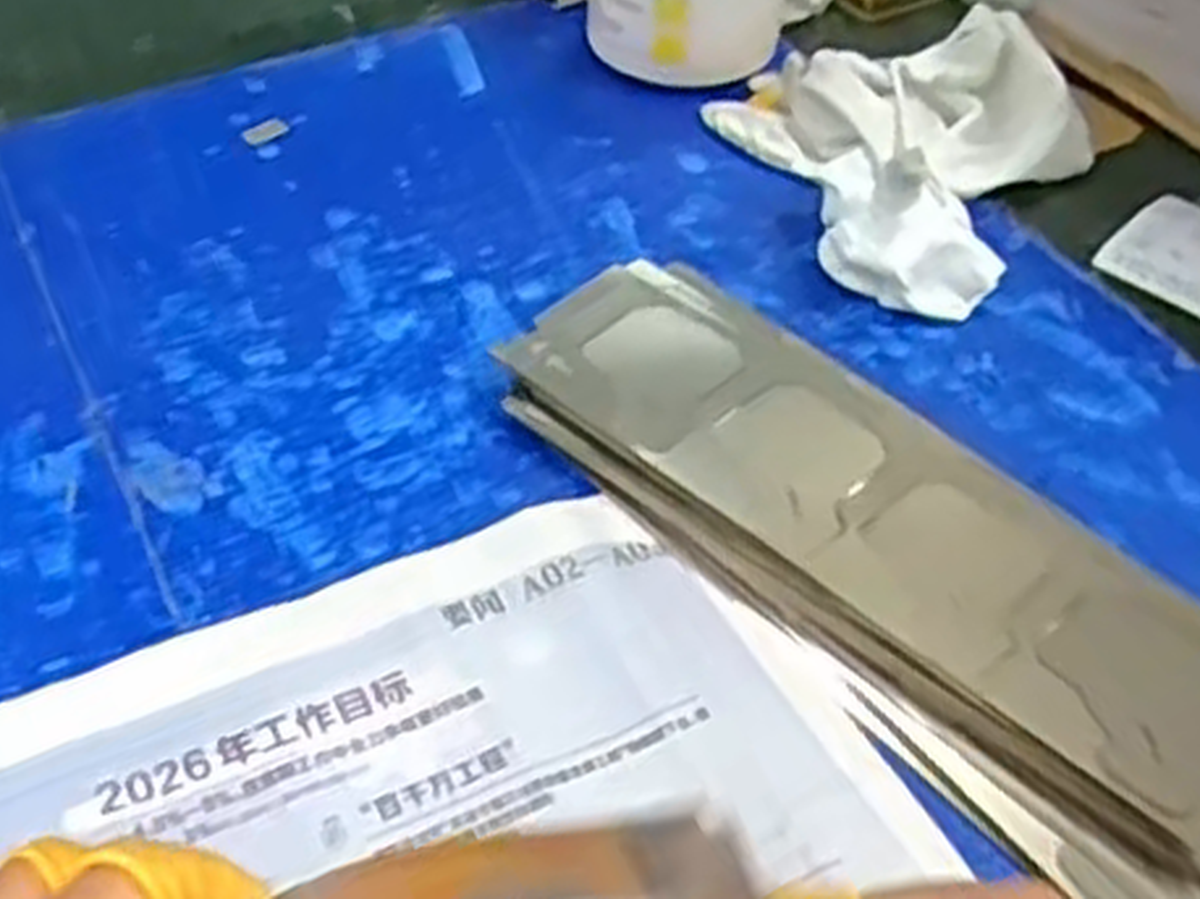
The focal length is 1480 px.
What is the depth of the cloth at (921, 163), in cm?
65.5
